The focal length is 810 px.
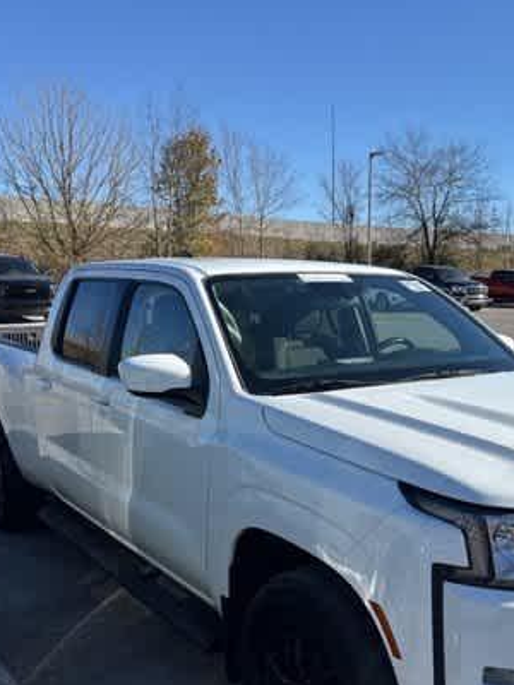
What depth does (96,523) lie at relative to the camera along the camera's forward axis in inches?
166

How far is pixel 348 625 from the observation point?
2278 millimetres

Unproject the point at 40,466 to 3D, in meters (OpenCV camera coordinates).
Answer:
(-1.27, 0.74, 4.84)

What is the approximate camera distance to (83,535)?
4.32 metres

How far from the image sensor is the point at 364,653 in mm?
2228

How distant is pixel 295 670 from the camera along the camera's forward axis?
8.34 ft

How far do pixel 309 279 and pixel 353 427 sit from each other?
1.39 meters

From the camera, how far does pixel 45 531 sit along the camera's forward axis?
569 cm

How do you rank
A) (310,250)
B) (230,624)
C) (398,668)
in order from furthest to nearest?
(310,250) > (230,624) > (398,668)

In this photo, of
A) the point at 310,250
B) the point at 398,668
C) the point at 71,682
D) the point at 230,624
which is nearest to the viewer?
the point at 398,668

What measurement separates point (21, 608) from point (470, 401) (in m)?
2.83

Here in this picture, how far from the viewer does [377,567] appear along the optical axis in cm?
216

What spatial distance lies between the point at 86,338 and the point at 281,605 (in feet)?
7.47

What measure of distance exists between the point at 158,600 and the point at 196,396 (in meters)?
0.95

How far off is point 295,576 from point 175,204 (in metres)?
34.1

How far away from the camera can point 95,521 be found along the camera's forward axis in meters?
4.22

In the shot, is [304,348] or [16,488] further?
[16,488]

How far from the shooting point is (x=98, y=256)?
103 ft

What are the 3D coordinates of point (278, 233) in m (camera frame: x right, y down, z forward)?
(1.33, -6.49, 49.80)

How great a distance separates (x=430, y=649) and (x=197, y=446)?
51.3 inches

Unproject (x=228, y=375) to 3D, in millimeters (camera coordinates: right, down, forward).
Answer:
(-105, 126, 3054)

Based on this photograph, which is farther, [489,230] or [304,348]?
[489,230]

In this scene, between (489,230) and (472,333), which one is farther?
(489,230)
